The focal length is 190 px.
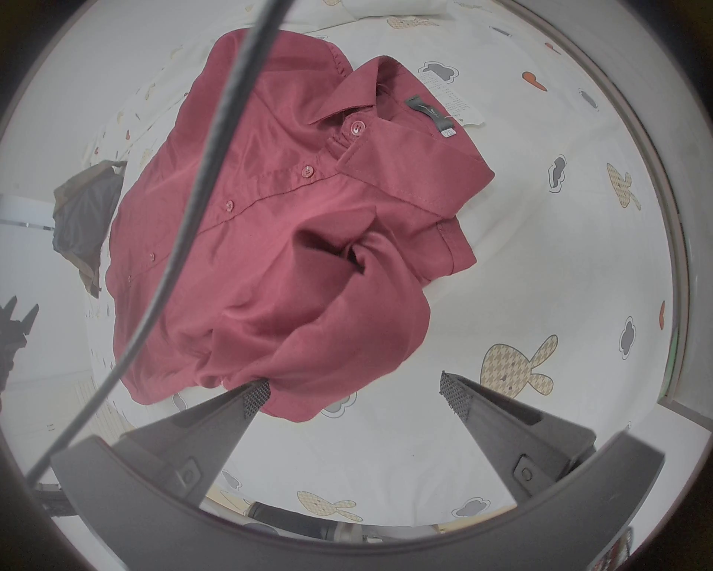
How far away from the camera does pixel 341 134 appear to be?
124 millimetres

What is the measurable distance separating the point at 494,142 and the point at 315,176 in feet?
0.544

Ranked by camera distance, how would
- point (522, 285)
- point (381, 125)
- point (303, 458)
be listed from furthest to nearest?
point (303, 458) > point (522, 285) > point (381, 125)

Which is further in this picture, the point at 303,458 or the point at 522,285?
the point at 303,458

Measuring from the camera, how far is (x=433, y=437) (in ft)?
0.432

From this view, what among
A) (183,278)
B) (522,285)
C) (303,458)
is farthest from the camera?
(183,278)

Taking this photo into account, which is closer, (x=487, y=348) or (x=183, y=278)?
(x=487, y=348)

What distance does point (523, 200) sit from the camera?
0.122m

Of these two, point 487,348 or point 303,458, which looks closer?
point 487,348

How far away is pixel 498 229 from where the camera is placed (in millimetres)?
128

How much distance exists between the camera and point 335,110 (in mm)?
115

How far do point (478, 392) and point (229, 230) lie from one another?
22.6 cm

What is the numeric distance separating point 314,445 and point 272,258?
179 millimetres

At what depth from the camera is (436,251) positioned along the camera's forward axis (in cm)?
12.4

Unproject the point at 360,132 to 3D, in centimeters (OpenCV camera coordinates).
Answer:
(0.3, -10.9, 11.5)

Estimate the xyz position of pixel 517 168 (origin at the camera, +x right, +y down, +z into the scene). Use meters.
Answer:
(0.144, -0.104, 0.122)

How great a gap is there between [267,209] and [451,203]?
14.8cm

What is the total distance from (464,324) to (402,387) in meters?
0.069

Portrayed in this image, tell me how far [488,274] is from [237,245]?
0.219 meters

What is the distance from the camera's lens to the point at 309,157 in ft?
0.484

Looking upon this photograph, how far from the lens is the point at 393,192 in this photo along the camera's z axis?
11.3cm

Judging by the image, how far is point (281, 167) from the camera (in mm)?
154

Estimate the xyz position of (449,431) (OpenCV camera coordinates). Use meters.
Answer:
(0.080, 0.124, 0.130)
